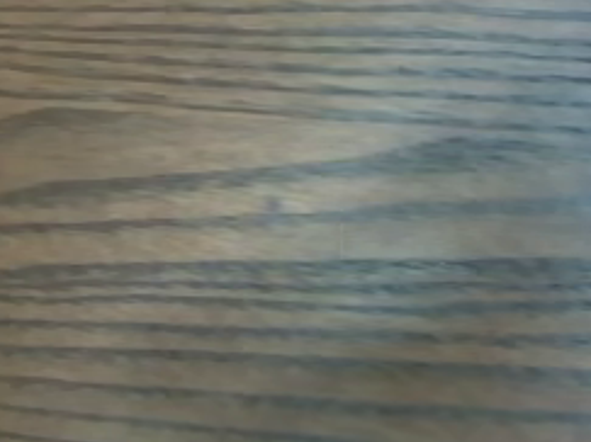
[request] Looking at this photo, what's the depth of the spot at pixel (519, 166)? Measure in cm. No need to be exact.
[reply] approx. 17 cm
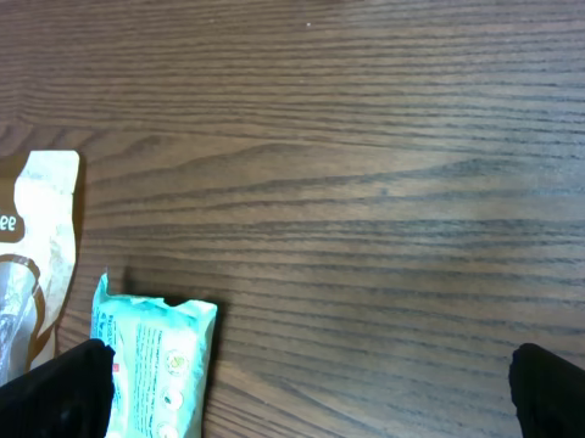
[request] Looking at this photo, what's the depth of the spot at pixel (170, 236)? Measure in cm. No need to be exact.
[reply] approx. 24 cm
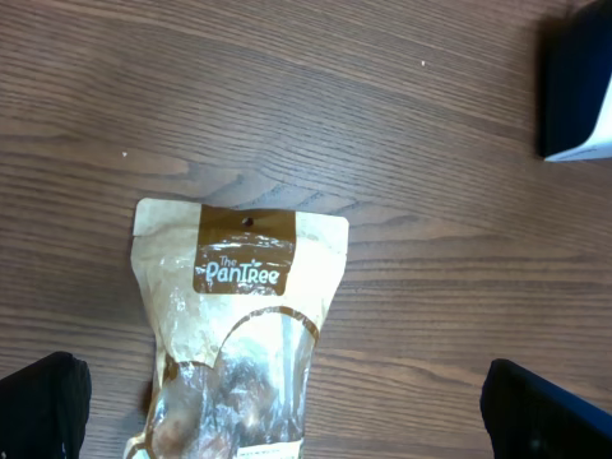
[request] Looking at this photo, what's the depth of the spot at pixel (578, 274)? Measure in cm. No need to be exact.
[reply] approx. 40 cm
